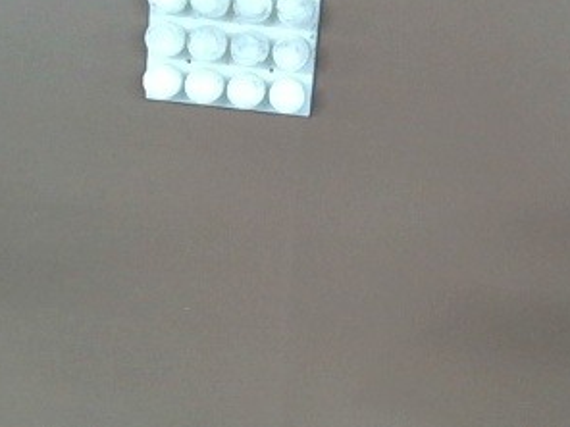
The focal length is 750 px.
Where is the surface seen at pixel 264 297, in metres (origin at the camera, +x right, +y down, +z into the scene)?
(-0.015, 0.068, 0.619)

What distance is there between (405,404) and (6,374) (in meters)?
0.34

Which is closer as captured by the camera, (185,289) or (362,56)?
(362,56)

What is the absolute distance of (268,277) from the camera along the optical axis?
2.015 ft

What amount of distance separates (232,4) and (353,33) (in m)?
0.09

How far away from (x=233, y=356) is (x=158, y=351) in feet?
0.21

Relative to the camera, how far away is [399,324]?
0.61 meters

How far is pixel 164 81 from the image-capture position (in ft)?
1.90

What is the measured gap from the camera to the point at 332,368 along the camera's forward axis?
2.057 feet

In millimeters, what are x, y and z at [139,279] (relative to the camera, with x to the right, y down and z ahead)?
(-117, 54, 631)

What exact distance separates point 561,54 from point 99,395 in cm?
47.3

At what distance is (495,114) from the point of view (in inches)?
21.81

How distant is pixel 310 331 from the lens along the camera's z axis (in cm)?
62.1

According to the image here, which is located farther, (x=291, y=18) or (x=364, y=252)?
(x=364, y=252)

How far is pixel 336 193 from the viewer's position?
0.59m

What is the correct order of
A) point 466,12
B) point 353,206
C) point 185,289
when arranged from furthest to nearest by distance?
point 185,289, point 353,206, point 466,12

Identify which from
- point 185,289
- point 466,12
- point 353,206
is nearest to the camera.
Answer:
point 466,12

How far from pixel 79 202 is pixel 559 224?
38.3cm

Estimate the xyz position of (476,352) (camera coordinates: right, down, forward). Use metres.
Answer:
(0.158, 0.115, 0.605)

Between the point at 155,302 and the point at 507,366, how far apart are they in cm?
29.6

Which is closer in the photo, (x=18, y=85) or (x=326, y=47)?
(x=326, y=47)

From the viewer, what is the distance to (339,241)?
23.53 inches

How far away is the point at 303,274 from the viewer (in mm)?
609
